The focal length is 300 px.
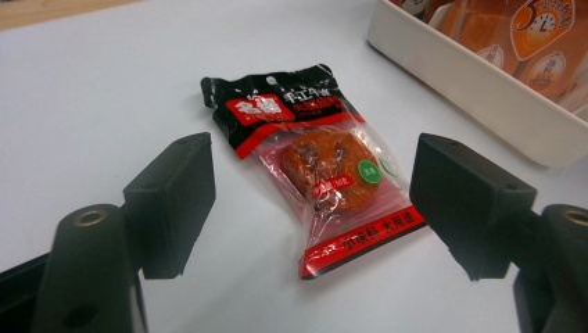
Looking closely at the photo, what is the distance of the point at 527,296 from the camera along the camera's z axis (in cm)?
6.6

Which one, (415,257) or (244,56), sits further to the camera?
(244,56)

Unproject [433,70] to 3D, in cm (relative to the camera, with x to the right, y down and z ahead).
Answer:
(12.5, -8.7, 26.9)

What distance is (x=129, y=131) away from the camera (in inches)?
7.71

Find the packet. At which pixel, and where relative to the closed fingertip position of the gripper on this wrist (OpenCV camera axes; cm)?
(315, 172), offset (0.8, 0.8, 7.1)

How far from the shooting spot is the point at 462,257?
85 mm

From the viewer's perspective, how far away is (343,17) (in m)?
0.339

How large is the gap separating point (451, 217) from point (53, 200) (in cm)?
19.0

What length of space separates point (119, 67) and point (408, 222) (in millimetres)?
235

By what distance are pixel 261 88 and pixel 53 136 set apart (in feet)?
0.451

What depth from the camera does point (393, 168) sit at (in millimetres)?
213

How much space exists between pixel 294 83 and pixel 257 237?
0.130 m

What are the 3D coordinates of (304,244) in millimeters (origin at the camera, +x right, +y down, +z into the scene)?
(6, 42, 164)

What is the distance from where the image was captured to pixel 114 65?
8.95 inches

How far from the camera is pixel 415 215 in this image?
19.0 centimetres

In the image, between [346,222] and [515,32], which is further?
[515,32]

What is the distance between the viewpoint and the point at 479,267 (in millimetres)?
80

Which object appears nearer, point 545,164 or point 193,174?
point 193,174
